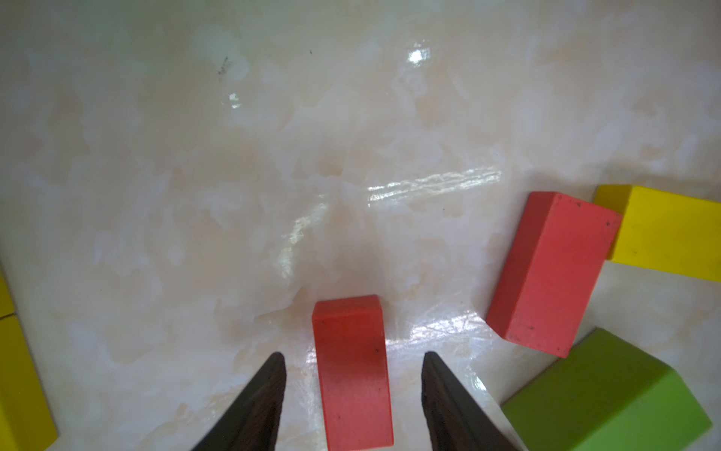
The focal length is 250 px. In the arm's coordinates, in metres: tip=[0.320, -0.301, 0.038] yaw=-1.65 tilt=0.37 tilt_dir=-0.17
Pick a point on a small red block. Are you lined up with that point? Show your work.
Small red block: at (351, 371)
Where the gripper would land: (355, 348)
Offset right in the picture: about -0.002 m
Offset up in the picture: about -0.010 m
Picture right, in the arm's axes = (cos(yaw), sin(yaw)) = (cos(-1.65), sin(-1.65)) = (-0.079, -0.997)
Picture up, in the arm's axes = (-sin(yaw), cos(yaw)) = (0.997, -0.079)
Move = offset right * picture right + offset up * picture up = -0.002 * (-0.079, -0.997) + (-0.010) * (0.997, -0.079) = (-0.010, 0.003) m
Goal = tip + move = (0.320, -0.301) + (-0.010, 0.003) = (0.310, -0.298) m
Distance to move = sqrt((-0.010)^2 + 0.003^2) = 0.010 m
Lined up (within 0.02 m)? 0.010 < 0.02, so yes
